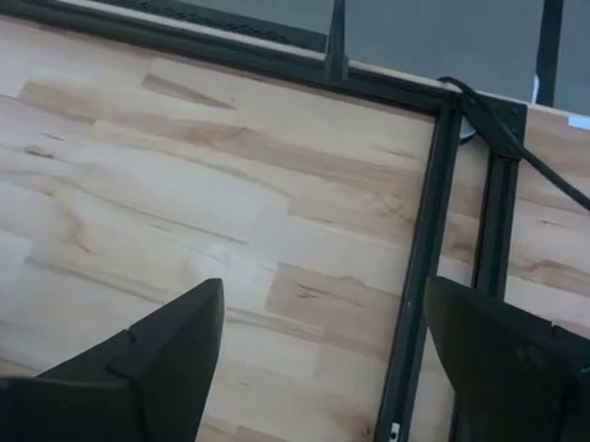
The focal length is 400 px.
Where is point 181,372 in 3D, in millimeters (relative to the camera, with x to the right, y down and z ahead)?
(-22, 29, 75)

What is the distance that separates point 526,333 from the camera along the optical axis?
2.78 inches

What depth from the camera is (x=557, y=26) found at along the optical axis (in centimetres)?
156.3

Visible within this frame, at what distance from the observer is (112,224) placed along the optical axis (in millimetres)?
352

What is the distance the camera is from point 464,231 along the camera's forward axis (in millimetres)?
357

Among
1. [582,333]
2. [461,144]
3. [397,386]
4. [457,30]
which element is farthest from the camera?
[457,30]

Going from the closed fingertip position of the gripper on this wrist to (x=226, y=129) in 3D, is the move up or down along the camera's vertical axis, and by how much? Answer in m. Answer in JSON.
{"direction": "up", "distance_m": 0.108}

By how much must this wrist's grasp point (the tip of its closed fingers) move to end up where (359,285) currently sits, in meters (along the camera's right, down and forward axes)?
(0.046, 0.035, 0.229)

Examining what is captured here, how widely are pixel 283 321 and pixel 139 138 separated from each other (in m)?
0.22

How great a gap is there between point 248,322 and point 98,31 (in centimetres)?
34.6

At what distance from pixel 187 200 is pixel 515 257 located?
29.5cm

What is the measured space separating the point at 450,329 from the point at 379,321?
0.24 metres

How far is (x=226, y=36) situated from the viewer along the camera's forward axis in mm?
412

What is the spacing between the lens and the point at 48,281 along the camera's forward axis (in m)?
0.33

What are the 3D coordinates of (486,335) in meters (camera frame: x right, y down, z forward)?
(0.037, 0.023, 0.078)

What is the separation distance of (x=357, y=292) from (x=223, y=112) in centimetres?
21.6

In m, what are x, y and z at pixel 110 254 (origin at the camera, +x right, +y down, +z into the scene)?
(-0.161, 0.030, 0.342)

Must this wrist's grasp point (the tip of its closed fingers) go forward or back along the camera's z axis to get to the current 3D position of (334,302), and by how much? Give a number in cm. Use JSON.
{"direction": "forward", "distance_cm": 22.3}

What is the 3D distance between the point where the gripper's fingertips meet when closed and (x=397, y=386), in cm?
23.1

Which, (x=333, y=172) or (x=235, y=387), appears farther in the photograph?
(x=333, y=172)

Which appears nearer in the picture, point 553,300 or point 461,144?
point 553,300

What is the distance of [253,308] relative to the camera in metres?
0.33

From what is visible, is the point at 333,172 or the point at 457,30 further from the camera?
the point at 457,30

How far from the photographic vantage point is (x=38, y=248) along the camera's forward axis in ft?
1.13

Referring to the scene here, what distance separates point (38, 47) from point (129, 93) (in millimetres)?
123

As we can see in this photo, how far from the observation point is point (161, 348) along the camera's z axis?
0.219 ft

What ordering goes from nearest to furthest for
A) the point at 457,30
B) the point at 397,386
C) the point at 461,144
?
1. the point at 397,386
2. the point at 461,144
3. the point at 457,30
